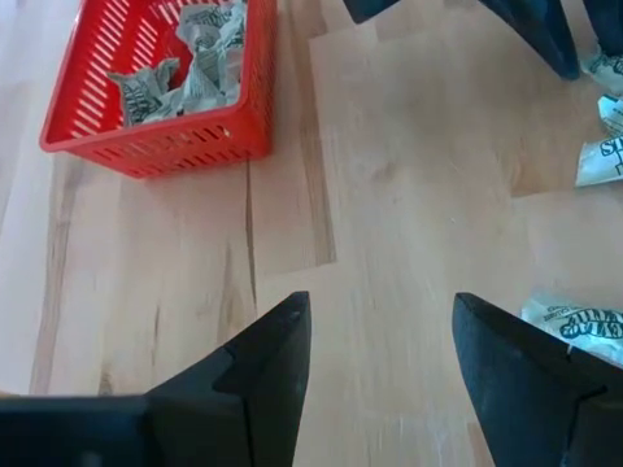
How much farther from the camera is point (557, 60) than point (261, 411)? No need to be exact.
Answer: 13 cm
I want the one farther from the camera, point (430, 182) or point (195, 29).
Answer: point (195, 29)
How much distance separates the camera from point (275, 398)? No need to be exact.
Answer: 7 cm
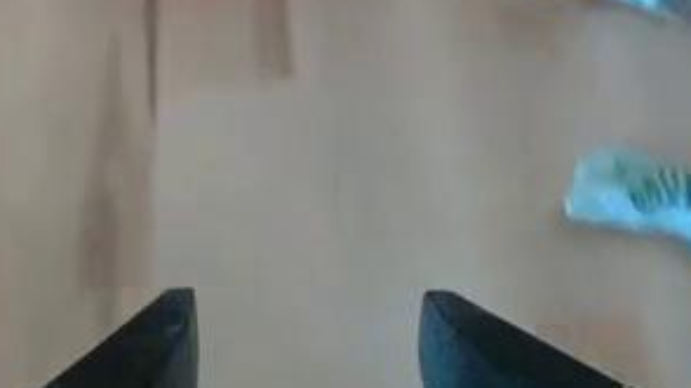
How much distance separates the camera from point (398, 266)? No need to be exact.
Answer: 22 cm
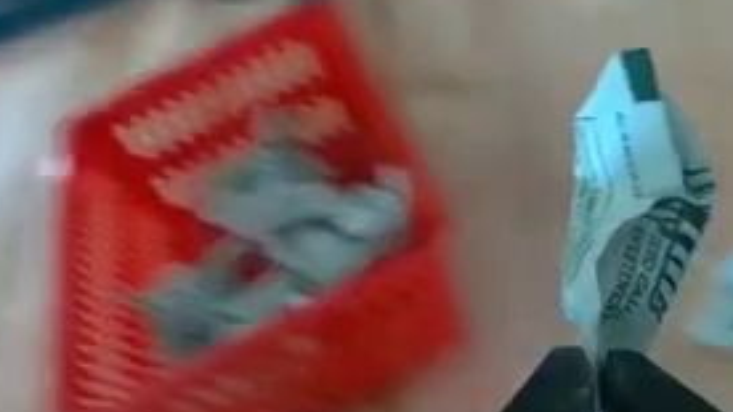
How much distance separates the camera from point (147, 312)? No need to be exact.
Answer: 29 cm
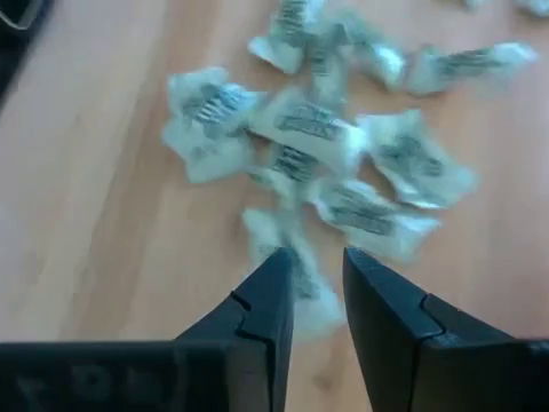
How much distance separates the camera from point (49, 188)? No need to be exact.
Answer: 18 cm
